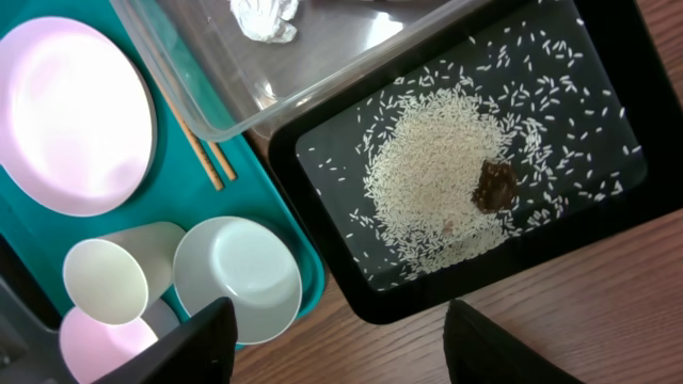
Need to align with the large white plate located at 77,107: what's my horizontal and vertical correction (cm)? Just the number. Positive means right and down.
(-26.4, -0.5)
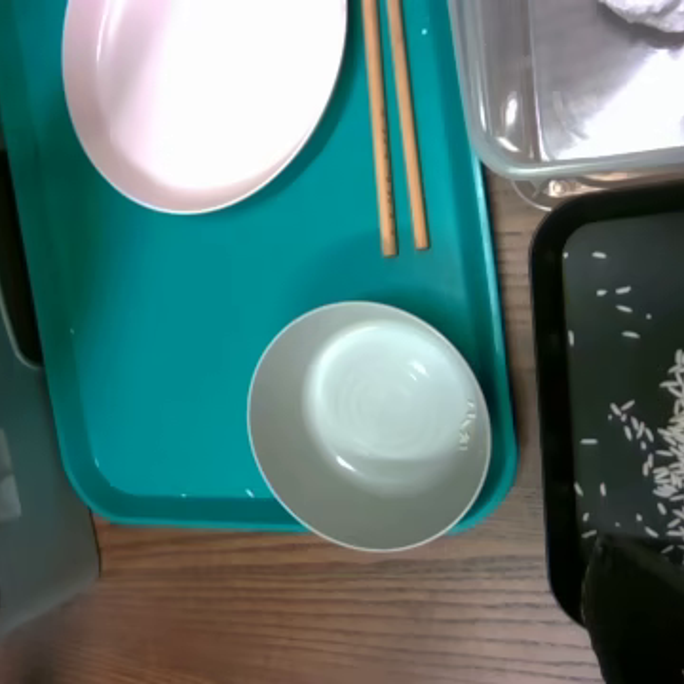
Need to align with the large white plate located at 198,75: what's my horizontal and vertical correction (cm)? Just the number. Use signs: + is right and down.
(-5.4, -6.3)
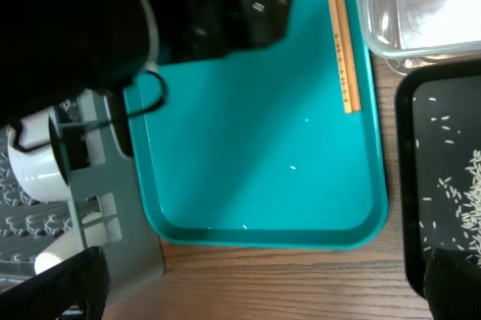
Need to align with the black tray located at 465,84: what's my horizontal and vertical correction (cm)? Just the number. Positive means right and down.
(15.8, -0.6)
